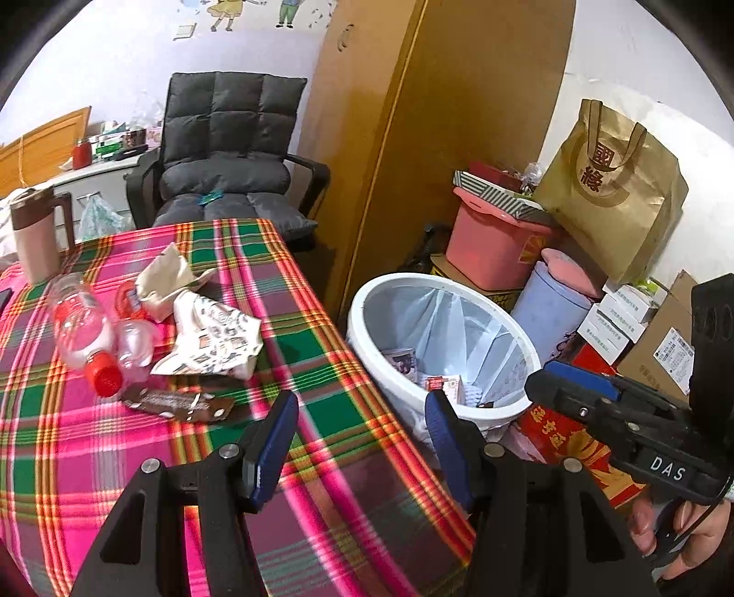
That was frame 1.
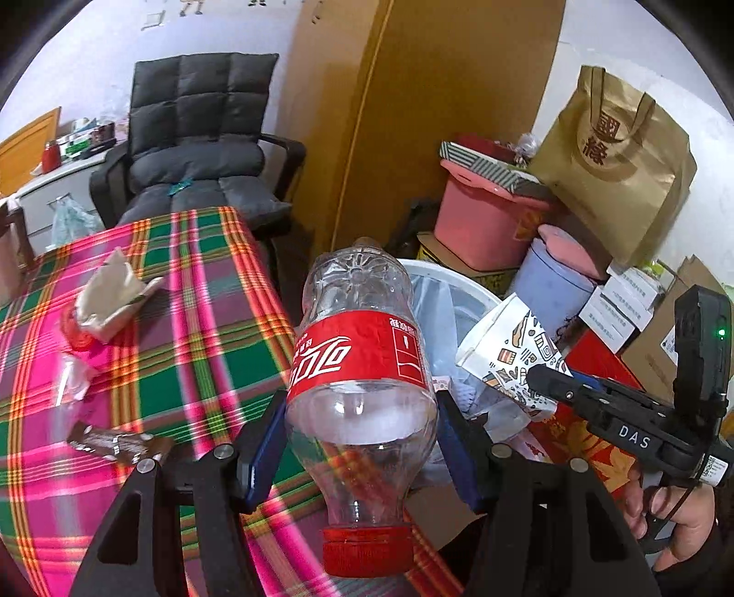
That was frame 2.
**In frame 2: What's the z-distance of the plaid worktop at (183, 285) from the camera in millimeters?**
241 mm

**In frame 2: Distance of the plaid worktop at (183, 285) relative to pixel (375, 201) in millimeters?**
466 mm

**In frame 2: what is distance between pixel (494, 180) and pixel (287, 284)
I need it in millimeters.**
659 mm

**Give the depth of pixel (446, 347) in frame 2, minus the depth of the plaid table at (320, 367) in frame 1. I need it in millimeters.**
152 mm

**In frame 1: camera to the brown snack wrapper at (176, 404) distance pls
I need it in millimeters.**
161 mm

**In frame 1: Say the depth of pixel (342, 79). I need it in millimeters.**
611 mm

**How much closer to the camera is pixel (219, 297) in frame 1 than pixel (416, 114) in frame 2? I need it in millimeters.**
189 mm

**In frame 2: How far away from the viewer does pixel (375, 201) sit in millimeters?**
589 mm

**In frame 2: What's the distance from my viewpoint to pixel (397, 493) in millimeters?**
83 mm

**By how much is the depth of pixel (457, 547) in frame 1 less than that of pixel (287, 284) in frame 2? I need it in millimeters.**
728 mm

